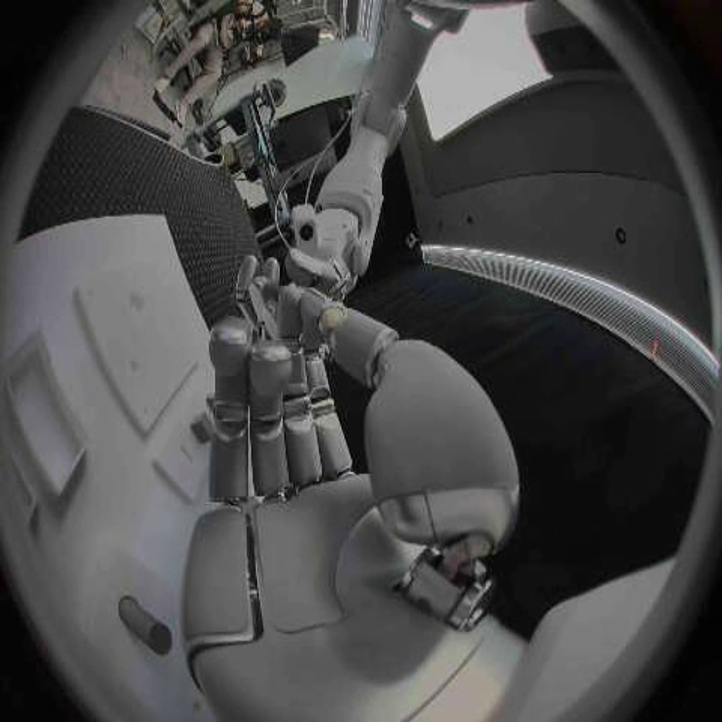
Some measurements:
(1) How much farther than point 187,376 is point 322,145 from the camera? Reply in plain English.
Solution: By about 0.72 m.
(2) How much farther than point 442,274 is point 417,235 from the camera? Reply in plain English.
Solution: By about 0.65 m.
(3) How much farther than point 488,175 is point 393,247 from the camera? Reply in plain English.
Solution: By about 1.27 m.
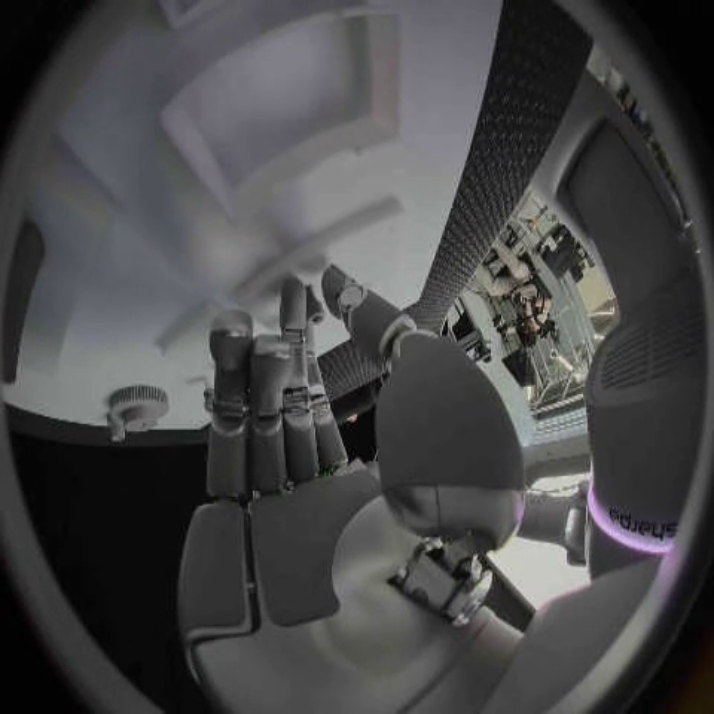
(4) How much farther than point 310,180 is point 530,314 from the camera? Reply in plain English.
Solution: By about 1.87 m.
(5) How much farther than point 296,176 is point 351,222 from the camera? Reply in plain English.
Solution: By about 0.03 m.
